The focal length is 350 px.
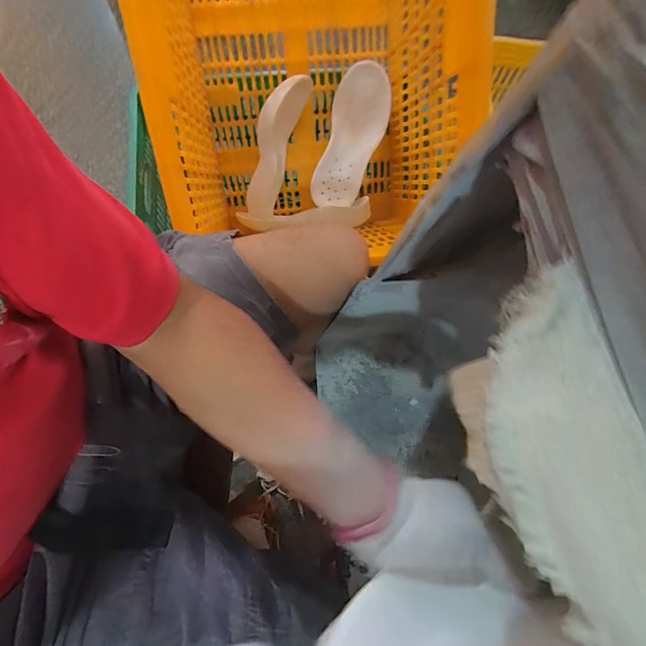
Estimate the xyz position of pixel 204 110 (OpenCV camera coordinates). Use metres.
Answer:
(-0.250, -0.451, 0.748)

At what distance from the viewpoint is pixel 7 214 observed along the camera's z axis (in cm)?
17.1

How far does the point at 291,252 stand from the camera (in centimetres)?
39.3

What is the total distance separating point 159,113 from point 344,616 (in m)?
0.59

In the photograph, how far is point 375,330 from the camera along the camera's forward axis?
0.62 meters

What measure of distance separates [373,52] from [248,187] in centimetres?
43.9

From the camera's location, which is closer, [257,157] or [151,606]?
[151,606]

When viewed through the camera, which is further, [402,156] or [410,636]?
[402,156]

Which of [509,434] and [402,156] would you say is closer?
[509,434]

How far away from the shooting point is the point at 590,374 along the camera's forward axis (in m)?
0.13

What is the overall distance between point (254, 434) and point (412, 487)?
131 millimetres

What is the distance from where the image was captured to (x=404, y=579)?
9.89 inches

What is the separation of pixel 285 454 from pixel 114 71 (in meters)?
1.68

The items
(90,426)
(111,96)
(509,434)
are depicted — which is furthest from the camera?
(111,96)

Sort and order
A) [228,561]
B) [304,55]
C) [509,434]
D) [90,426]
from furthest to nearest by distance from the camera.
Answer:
[304,55] > [228,561] > [90,426] > [509,434]

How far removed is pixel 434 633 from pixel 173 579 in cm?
26.3

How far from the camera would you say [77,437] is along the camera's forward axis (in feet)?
0.99

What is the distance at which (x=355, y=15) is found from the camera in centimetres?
81.7

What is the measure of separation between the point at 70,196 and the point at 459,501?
1.088 ft

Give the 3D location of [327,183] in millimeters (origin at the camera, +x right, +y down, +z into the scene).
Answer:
(12, -347, 879)

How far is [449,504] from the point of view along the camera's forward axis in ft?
0.87

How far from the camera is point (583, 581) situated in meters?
0.12

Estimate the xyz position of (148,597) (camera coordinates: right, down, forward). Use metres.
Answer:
(-0.168, 0.265, 0.339)
